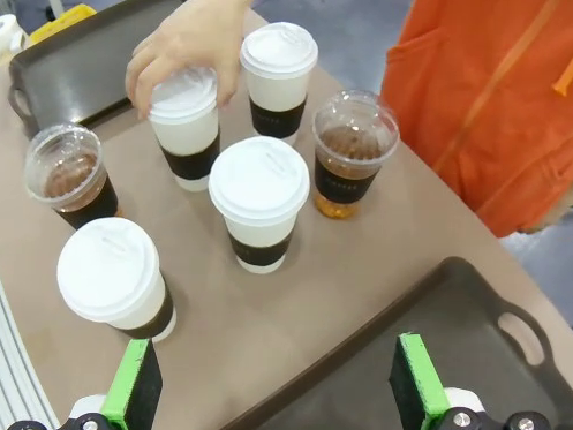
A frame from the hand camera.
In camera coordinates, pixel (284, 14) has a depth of 221 centimetres.
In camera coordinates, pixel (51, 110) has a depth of 61 centimetres.
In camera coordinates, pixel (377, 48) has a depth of 210 centimetres.
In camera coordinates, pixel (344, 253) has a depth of 51 centimetres.
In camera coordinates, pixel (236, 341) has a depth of 45 centimetres.
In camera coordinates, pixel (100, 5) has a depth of 228 centimetres.
